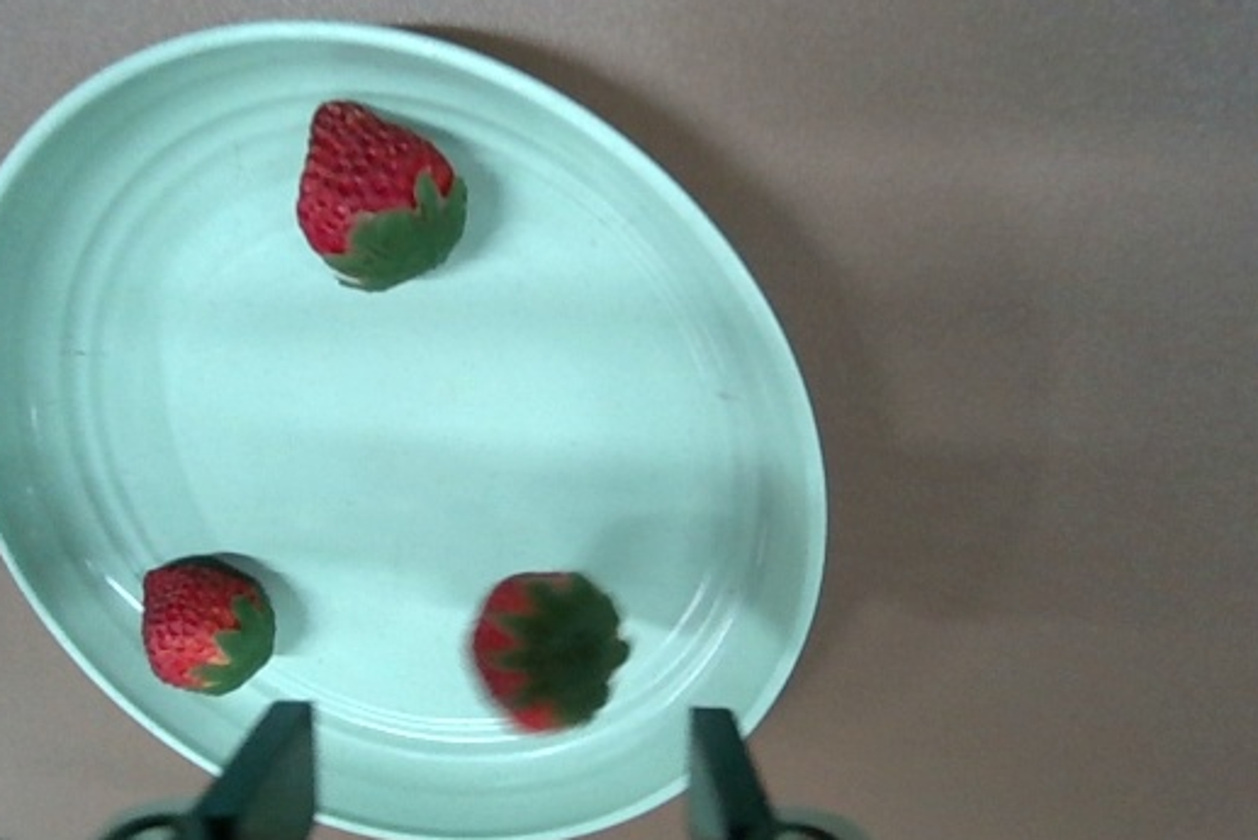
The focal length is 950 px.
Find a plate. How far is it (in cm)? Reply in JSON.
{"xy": [380, 441], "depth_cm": 22.4}
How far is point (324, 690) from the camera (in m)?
0.258
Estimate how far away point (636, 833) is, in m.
0.264
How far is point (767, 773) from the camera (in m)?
0.245
